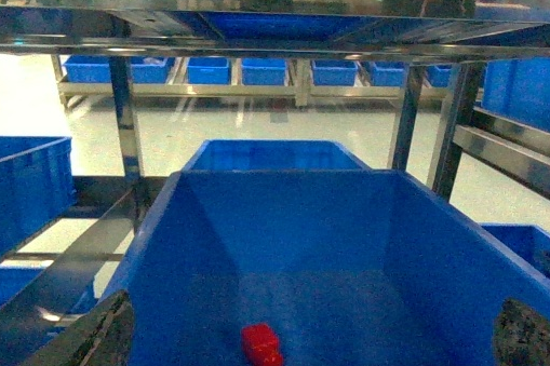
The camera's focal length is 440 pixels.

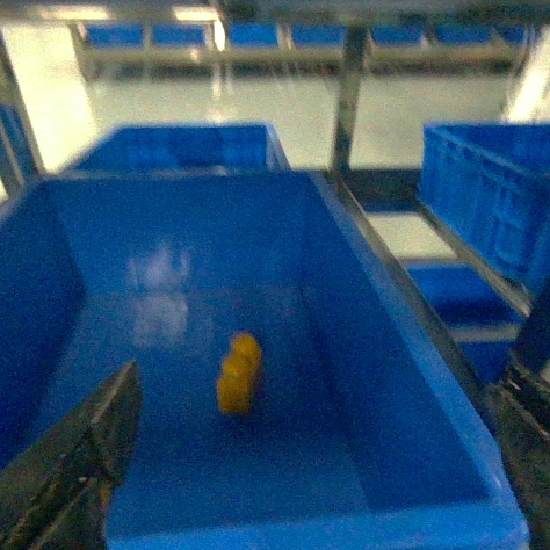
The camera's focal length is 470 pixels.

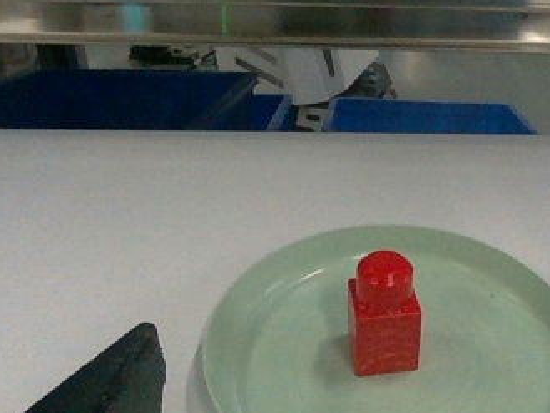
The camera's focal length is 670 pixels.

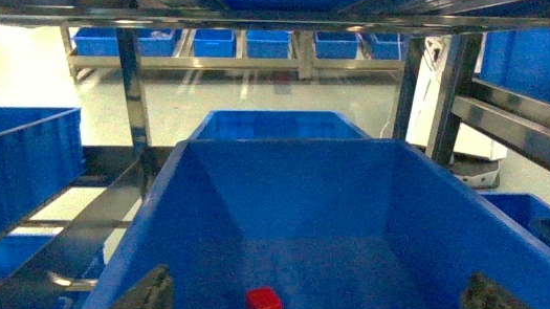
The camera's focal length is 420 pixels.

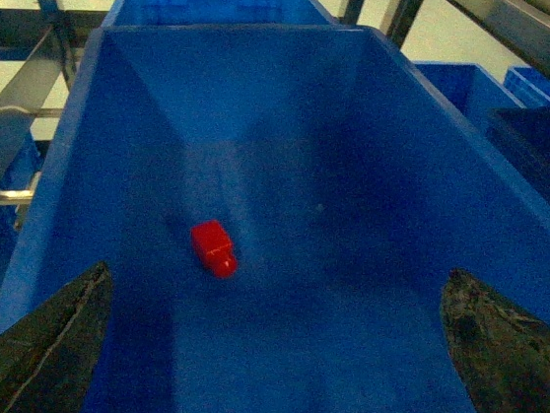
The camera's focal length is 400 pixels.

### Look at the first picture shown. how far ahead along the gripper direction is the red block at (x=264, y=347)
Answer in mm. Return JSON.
{"result_mm": 258}

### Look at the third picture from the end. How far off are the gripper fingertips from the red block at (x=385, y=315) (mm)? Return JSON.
{"result_mm": 205}

